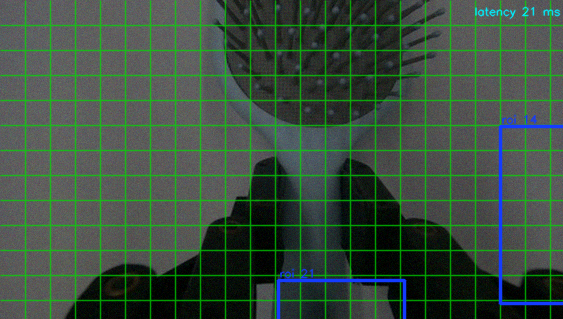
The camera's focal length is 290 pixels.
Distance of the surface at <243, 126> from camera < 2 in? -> no
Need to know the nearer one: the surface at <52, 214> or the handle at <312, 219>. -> handle at <312, 219>
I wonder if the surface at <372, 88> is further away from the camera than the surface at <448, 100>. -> no
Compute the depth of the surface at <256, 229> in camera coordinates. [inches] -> 2.8
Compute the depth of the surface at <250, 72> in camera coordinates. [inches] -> 3.4
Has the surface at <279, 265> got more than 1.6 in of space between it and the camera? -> yes
